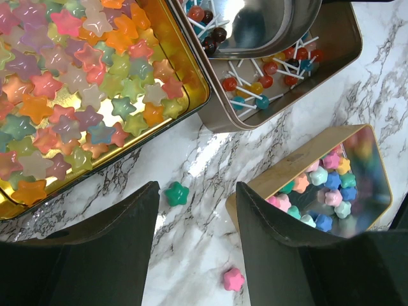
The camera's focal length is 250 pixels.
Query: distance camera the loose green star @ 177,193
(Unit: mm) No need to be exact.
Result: 233 mm
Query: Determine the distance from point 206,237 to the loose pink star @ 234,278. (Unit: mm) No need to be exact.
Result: 52 mm
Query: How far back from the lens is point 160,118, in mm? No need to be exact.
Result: 223 mm
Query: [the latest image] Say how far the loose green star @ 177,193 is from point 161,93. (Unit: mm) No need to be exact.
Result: 92 mm
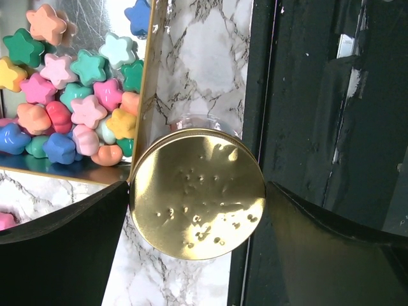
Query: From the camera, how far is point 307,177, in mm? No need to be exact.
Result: 221 mm
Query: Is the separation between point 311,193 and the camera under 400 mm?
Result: Yes
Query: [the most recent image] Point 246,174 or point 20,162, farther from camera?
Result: Point 20,162
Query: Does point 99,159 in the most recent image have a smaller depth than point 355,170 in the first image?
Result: Yes
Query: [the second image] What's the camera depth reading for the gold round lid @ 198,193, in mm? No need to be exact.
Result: 147 mm
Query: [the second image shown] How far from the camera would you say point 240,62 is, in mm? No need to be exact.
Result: 190 mm
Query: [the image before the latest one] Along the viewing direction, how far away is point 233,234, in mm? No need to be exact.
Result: 273 mm
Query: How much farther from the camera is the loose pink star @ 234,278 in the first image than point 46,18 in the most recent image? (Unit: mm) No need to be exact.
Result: 101 mm
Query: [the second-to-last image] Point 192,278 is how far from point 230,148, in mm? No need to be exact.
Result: 141 mm
